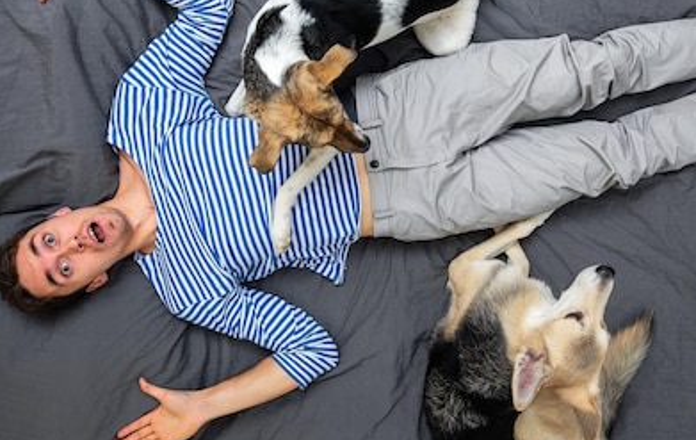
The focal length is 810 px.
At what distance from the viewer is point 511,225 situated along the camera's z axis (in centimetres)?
259

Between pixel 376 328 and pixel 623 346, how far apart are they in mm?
795

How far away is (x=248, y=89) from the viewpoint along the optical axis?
7.36 feet

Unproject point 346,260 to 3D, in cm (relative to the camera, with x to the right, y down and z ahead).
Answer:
(0, 13, 269)

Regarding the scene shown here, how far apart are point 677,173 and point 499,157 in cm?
63

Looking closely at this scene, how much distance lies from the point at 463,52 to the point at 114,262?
128 centimetres

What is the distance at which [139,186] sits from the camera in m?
2.60

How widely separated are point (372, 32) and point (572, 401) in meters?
1.28

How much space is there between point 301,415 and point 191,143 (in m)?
0.97

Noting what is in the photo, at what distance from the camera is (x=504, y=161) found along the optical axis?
2.45 meters

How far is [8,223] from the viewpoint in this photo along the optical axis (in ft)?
8.79

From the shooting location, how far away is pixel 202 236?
2.51 m

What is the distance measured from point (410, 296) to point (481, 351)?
1.11ft

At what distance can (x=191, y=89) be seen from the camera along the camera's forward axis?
258 cm

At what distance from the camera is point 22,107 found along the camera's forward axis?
2.62 m

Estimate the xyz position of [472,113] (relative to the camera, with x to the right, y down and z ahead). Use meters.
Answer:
(0.38, -0.33, 2.43)

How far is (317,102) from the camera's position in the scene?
1.94 meters

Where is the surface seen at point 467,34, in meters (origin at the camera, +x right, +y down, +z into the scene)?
(0.38, -0.59, 2.53)
